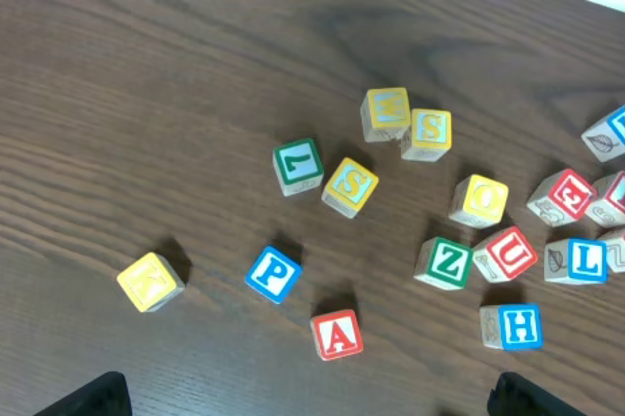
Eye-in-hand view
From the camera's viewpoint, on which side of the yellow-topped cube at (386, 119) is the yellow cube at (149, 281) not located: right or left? Right.
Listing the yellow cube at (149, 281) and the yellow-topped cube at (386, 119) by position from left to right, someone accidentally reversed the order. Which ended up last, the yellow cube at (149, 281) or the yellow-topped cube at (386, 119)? The yellow cube.
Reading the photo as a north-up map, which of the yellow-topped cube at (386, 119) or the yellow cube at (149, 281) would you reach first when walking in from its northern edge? The yellow-topped cube.
